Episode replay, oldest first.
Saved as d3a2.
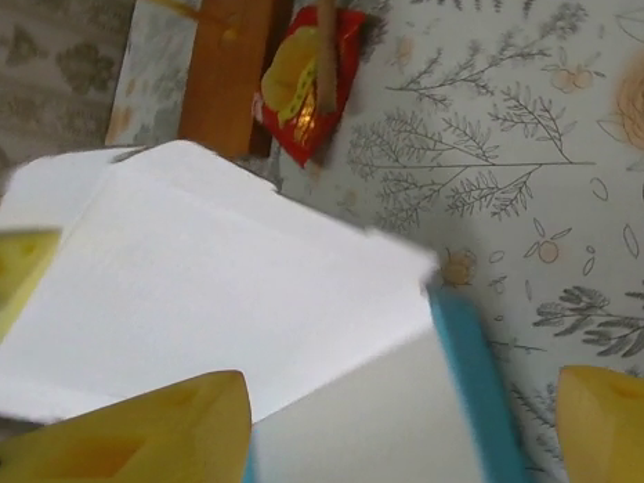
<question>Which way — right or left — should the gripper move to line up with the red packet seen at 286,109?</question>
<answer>left</answer>
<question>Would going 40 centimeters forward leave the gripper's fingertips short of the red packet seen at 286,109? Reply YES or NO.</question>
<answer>NO</answer>
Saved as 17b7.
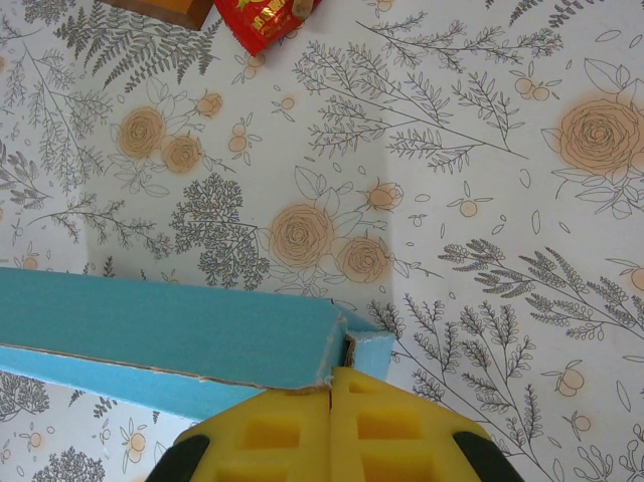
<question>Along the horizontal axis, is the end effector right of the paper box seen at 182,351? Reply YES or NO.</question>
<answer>YES</answer>
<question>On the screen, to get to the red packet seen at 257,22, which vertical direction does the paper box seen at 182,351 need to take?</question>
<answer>up</answer>
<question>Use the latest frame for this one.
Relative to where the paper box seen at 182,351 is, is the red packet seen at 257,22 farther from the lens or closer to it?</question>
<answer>farther</answer>
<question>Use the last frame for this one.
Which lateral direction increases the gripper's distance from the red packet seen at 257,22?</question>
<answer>right</answer>
